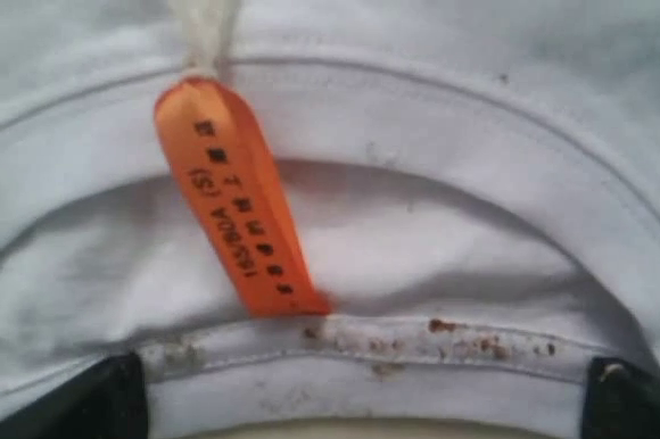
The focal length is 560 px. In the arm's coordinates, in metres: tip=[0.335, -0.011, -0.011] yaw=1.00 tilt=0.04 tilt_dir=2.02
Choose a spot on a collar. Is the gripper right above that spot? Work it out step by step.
Collar: at (455, 388)
Going straight down, the gripper lands at: (369, 396)
Error right in the image ≈ 0.019 m
Error up in the image ≈ 0.002 m
Image right, in the arm's axes = (cos(yaw), sin(yaw)) = (cos(1.00), sin(1.00)) = (0.540, 0.841)
Image up, in the arm's axes = (-sin(yaw), cos(yaw)) = (-0.841, 0.540)
Move = error right × image right + error up × image up = 0.019 × (0.540, 0.841) + 0.002 × (-0.841, 0.540) = (0.009, 0.017) m
Goal = tip + move = (0.335, -0.011) + (0.009, 0.017) = (0.344, 0.006) m
Distance to move = √(0.009² + 0.017²) = 0.019 m
Lined up (within 0.02 m)? 0.019 < 0.02, so yes
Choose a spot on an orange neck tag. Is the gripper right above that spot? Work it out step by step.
Orange neck tag: at (240, 217)
Going straight down, the gripper lands at: (369, 396)
Error right in the image ≈ -0.022 m
Error up in the image ≈ 0.044 m
Image right, in the arm's axes = (cos(yaw), sin(yaw)) = (cos(1.00), sin(1.00)) = (0.540, 0.841)
Image up, in the arm's axes = (-sin(yaw), cos(yaw)) = (-0.841, 0.540)
Move = error right × image right + error up × image up = -0.022 × (0.540, 0.841) + 0.044 × (-0.841, 0.540) = (-0.049, 0.005) m
Goal = tip + move = (0.335, -0.011) + (-0.049, 0.005) = (0.286, -0.006) m
Distance to move = √((-0.049)² + 0.005²) = 0.049 m
Lined up (within 0.02 m)? 0.049 ≥ 0.02, so no
